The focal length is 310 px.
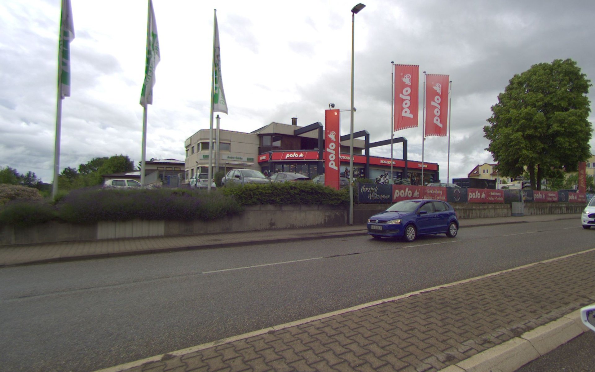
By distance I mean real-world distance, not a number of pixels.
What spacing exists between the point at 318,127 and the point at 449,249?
27.5 metres

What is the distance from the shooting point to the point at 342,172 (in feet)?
120

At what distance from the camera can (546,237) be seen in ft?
35.5

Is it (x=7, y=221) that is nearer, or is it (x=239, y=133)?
(x=7, y=221)

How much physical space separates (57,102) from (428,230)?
1335 centimetres

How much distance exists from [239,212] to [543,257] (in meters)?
9.55

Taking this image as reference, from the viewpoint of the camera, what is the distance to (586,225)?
15.3 m

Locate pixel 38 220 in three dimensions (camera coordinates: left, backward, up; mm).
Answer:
(7657, -8948, -909)

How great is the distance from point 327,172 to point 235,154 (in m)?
23.3

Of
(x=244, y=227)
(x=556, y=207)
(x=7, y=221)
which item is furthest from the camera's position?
(x=556, y=207)

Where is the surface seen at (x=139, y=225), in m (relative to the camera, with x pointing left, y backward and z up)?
(5.43, -10.34, -1.22)

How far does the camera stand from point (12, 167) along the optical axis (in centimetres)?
7922

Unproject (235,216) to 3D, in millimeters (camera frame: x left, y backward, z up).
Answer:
(2572, -12095, -1069)

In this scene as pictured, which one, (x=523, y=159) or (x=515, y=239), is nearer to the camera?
(x=515, y=239)

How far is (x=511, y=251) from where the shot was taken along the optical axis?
8071mm

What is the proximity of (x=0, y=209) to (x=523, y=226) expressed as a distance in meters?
20.8

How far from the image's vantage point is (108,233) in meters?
9.89

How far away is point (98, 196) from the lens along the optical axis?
32.1 feet

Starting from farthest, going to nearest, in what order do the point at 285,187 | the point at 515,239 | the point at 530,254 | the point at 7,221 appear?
the point at 285,187 > the point at 515,239 > the point at 7,221 > the point at 530,254

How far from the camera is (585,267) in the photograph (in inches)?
221

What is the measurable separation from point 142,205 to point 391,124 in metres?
14.0

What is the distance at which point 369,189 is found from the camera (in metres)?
16.3
